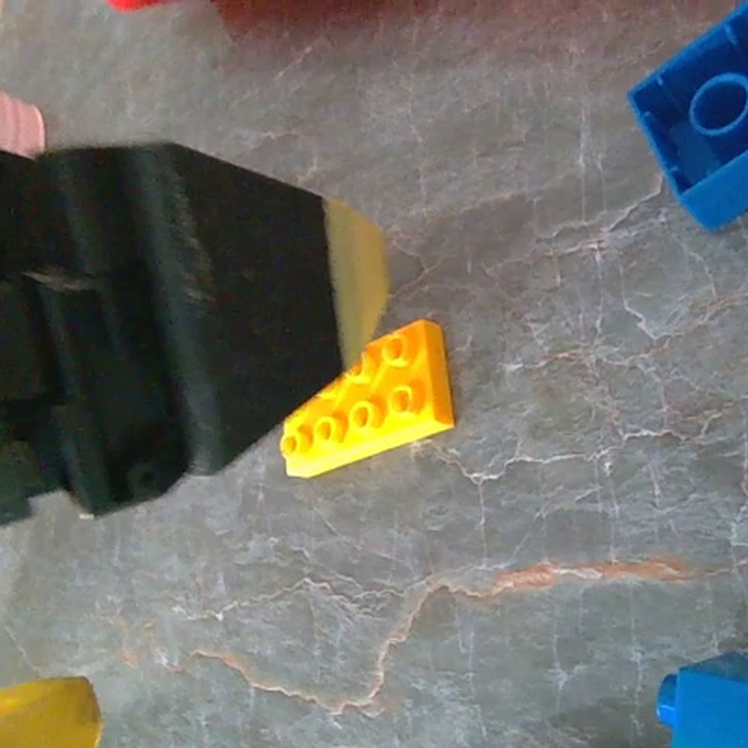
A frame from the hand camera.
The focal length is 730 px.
1. Which direction, right or left, do you sweep the studded blue brick seen at (735, 116) to get it closer to the gripper, as the camera sees it?
A. right
B. left
B
2. Swinging the camera left or right would put the studded blue brick seen at (735, 116) closer to the centre of view. Which is it?
A. left
B. right
B
